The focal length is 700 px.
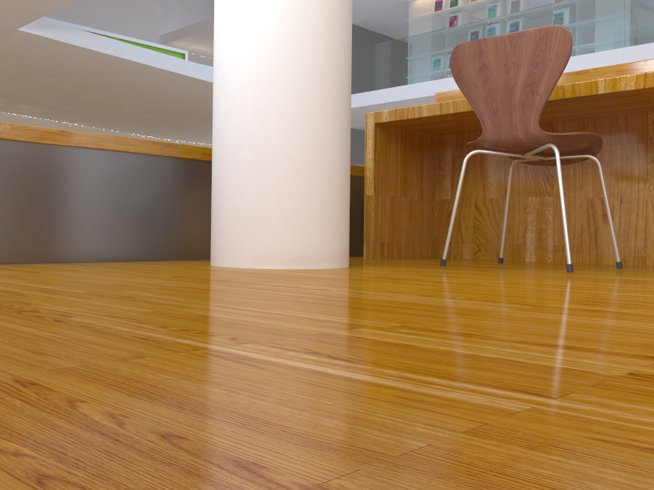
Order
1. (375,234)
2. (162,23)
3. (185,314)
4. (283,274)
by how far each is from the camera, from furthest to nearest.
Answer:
(162,23) > (375,234) > (283,274) > (185,314)

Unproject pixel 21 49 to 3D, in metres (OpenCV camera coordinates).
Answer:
(-4.02, -2.58, 9.00)

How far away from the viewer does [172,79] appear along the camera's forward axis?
1012cm

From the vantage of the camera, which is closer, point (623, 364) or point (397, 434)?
point (397, 434)

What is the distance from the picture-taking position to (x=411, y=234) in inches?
119

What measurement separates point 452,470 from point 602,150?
2589 millimetres

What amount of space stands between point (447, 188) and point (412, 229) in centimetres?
27

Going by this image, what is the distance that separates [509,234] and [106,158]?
5.39ft

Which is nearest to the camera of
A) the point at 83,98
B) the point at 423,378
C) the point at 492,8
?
the point at 423,378

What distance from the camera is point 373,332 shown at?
72 centimetres

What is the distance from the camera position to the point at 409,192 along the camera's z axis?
3.01m

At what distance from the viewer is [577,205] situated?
272 centimetres

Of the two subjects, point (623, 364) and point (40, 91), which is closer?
point (623, 364)

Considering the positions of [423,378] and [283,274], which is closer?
[423,378]

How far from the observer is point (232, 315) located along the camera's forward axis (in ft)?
2.75

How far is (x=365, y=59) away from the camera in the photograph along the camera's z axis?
36.5 feet

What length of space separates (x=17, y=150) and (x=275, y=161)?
0.77 metres

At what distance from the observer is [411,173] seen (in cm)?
301

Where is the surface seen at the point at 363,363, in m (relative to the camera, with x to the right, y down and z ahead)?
(0.03, 0.09, 0.54)

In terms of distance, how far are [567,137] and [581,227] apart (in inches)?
31.3

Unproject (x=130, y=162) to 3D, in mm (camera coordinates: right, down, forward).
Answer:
(-653, -274, 2288)

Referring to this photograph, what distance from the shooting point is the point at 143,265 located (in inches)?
80.4

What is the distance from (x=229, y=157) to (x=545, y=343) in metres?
1.46
